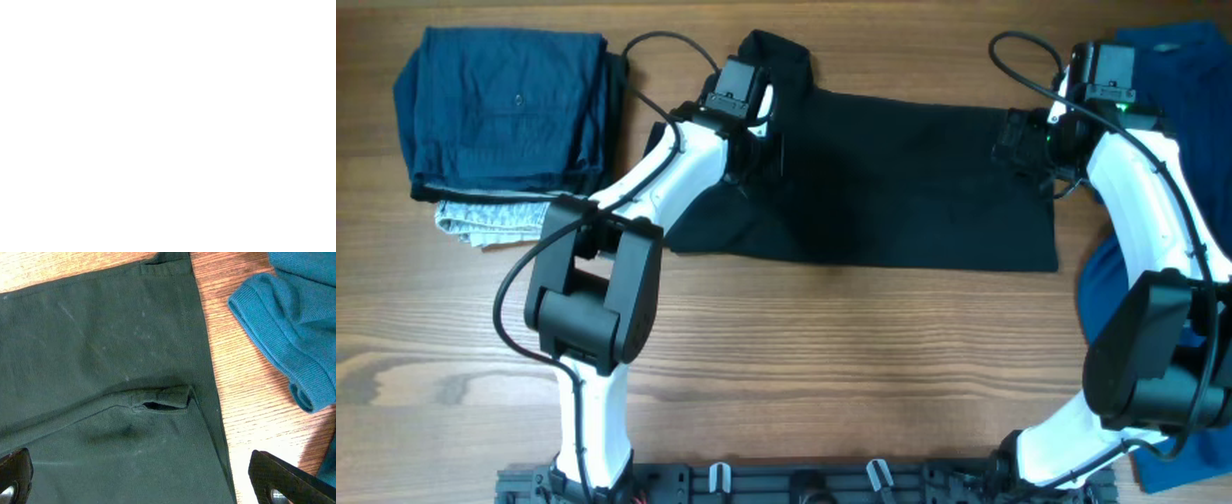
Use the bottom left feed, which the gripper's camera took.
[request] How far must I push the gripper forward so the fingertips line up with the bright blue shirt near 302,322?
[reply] about 4.4 in
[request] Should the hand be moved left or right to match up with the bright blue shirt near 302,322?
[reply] right
